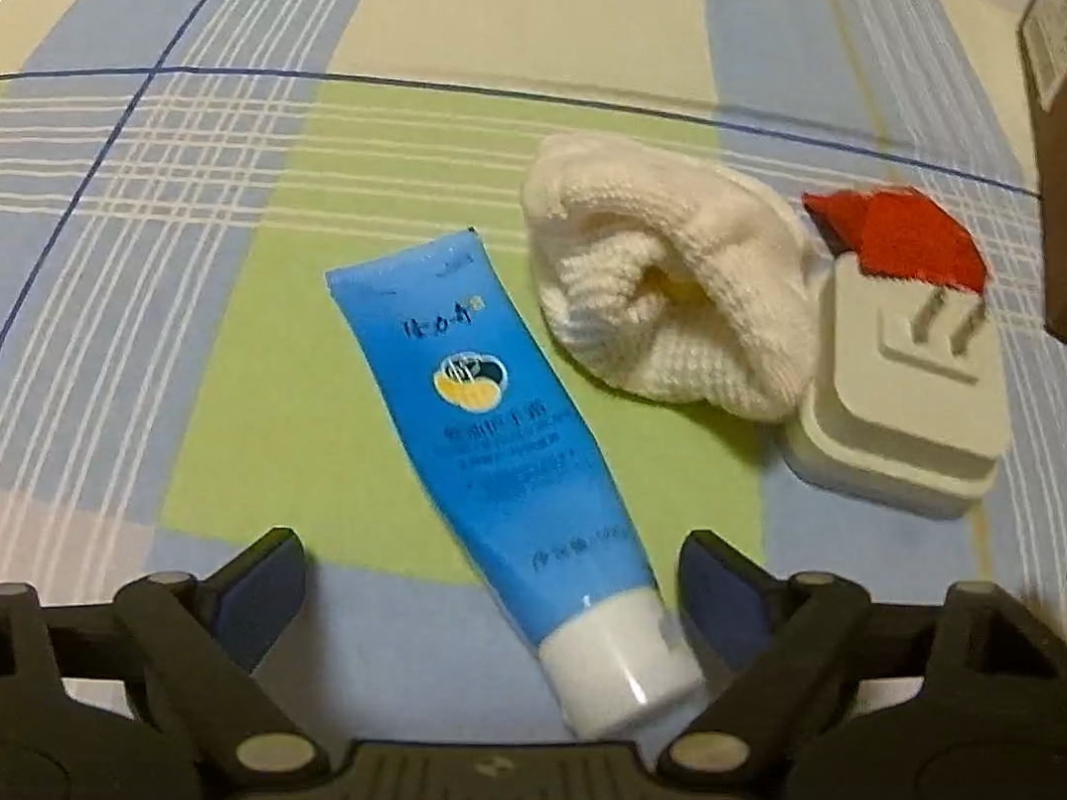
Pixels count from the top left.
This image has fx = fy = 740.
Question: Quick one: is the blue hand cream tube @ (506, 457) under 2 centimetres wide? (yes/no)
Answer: no

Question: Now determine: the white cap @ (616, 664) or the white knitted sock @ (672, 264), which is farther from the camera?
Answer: the white knitted sock

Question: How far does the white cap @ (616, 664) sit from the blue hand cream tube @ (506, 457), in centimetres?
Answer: That's roughly 5.4 centimetres.

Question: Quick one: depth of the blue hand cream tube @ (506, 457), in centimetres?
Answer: Around 16.8 centimetres.

